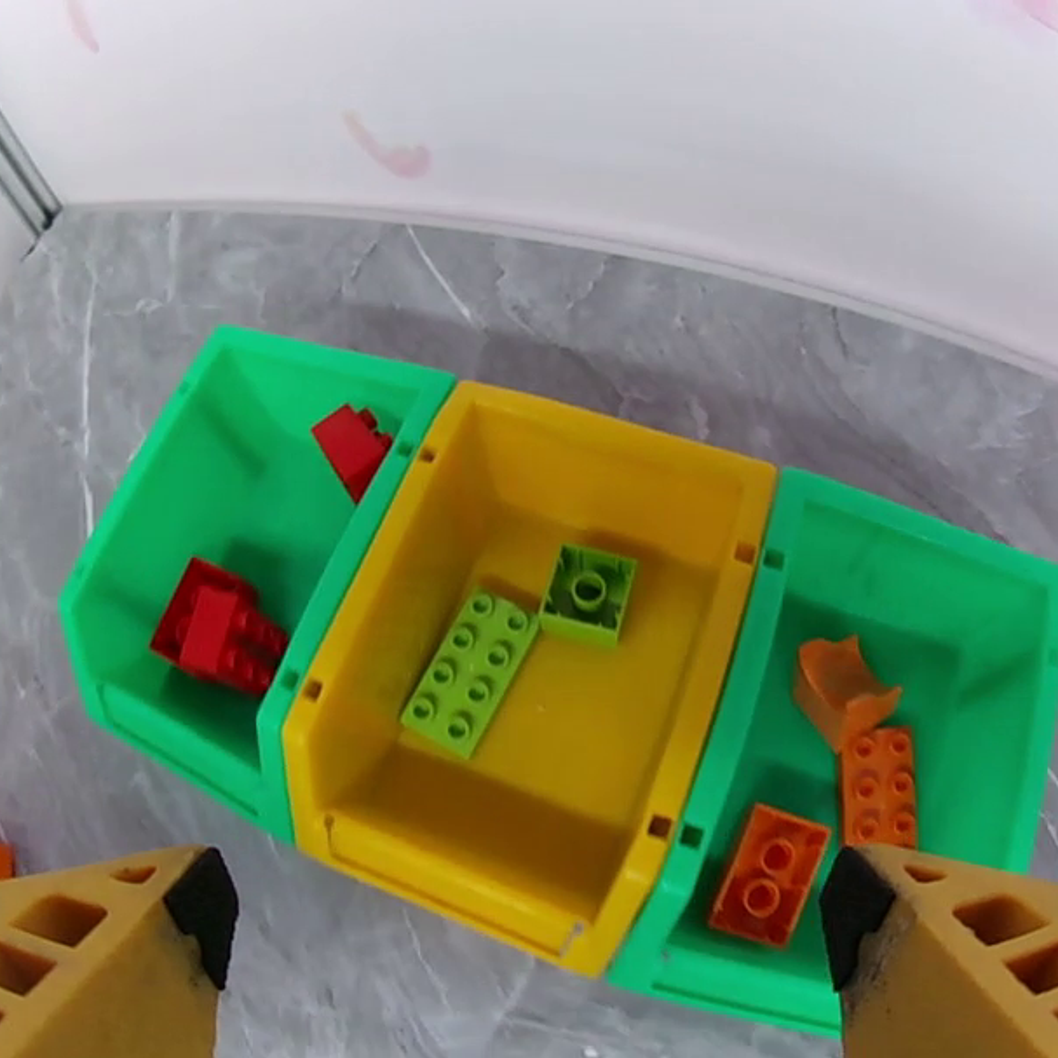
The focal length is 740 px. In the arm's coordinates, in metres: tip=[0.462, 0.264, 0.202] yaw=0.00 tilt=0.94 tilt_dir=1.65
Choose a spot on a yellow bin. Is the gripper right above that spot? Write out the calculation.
Yellow bin: pixel (434, 858)
Spot straight below the gripper: (580, 877)
Error right in the image ~ -0.047 m
Error up in the image ~ 0.008 m
Image right, in the arm's axes = (cos(yaw), sin(yaw)) = (cos(0.00), sin(0.00)) = (1.000, 0.000)
Image up, in the arm's axes = (-sin(yaw), cos(yaw)) = (0.000, 1.000)
Move = error right * image right + error up * image up = -0.047 * (1.000, 0.000) + 0.008 * (0.000, 1.000) = (-0.047, 0.008) m
Target = tip + move = (0.462, 0.264) + (-0.047, 0.008) = (0.415, 0.272) m
Length of the move = sqrt((-0.047)**2 + 0.008**2) = 0.048 m
Lined up (within 0.02 m)? 0.048 >= 0.02, so no
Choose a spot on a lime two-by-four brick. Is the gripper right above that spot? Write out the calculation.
Lime two-by-four brick: pixel (469, 673)
Spot straight below the gripper: (580, 877)
Error right in the image ~ -0.042 m
Error up in the image ~ 0.081 m
Image right, in the arm's axes = (cos(yaw), sin(yaw)) = (cos(0.00), sin(0.00)) = (1.000, 0.000)
Image up, in the arm's axes = (-sin(yaw), cos(yaw)) = (0.000, 1.000)
Move = error right * image right + error up * image up = -0.042 * (1.000, 0.000) + 0.081 * (0.000, 1.000) = (-0.042, 0.081) m
Target = tip + move = (0.462, 0.264) + (-0.042, 0.081) = (0.420, 0.345) m
Length of the move = sqrt((-0.042)**2 + 0.081**2) = 0.091 m
Lined up (within 0.02 m)? 0.091 >= 0.02, so no
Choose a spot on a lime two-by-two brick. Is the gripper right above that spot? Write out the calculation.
Lime two-by-two brick: pixel (588, 591)
Spot straight below the gripper: (580, 877)
Error right in the image ~ 0.006 m
Error up in the image ~ 0.113 m
Image right, in the arm's axes = (cos(yaw), sin(yaw)) = (cos(0.00), sin(0.00)) = (1.000, 0.000)
Image up, in the arm's axes = (-sin(yaw), cos(yaw)) = (0.000, 1.000)
Move = error right * image right + error up * image up = 0.006 * (1.000, 0.000) + 0.113 * (0.000, 1.000) = (0.006, 0.113) m
Target = tip + move = (0.462, 0.264) + (0.006, 0.113) = (0.468, 0.377) m
Length of the move = sqrt(0.006**2 + 0.113**2) = 0.113 m
Lined up (within 0.02 m)? 0.113 >= 0.02, so no
